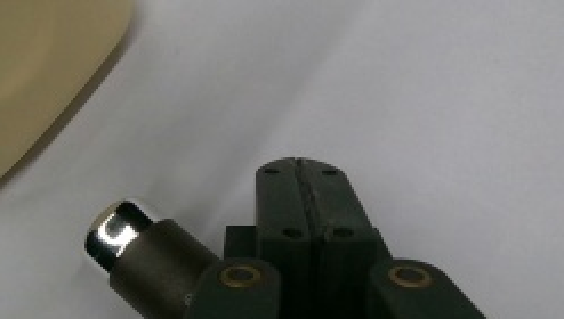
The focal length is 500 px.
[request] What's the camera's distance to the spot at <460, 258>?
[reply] 10.9 cm
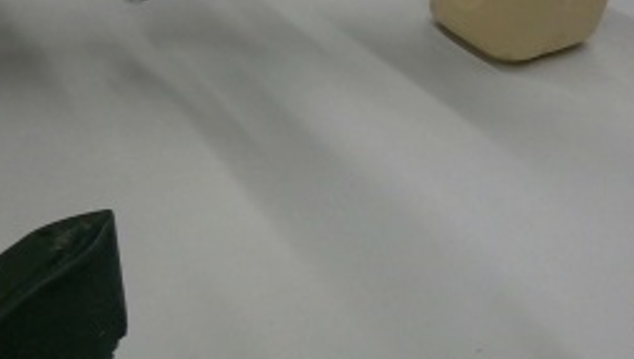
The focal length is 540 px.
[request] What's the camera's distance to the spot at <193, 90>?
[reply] 28.7 cm
